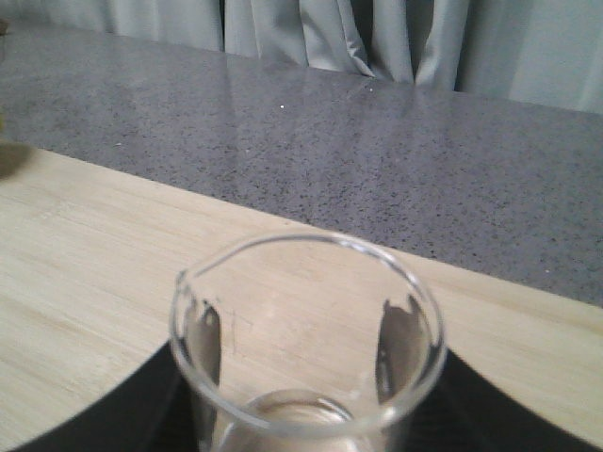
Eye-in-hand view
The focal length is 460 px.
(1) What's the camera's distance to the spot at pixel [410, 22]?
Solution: Somewhere near 18.2 in.
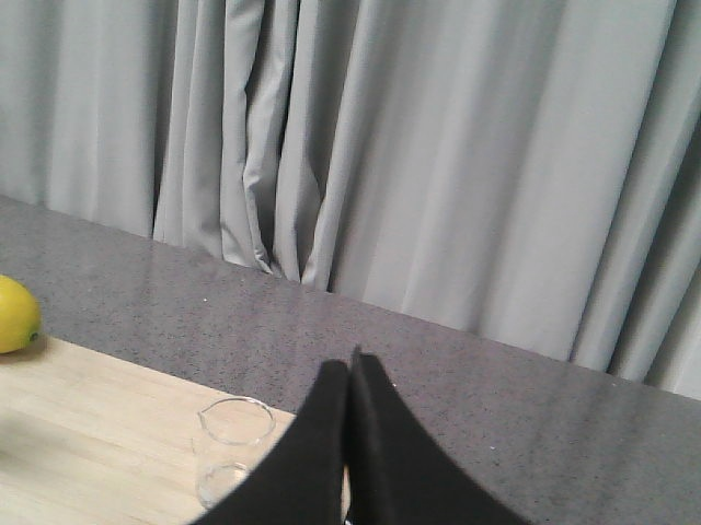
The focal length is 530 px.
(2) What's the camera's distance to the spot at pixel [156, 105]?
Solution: Somewhere near 31.2 in.
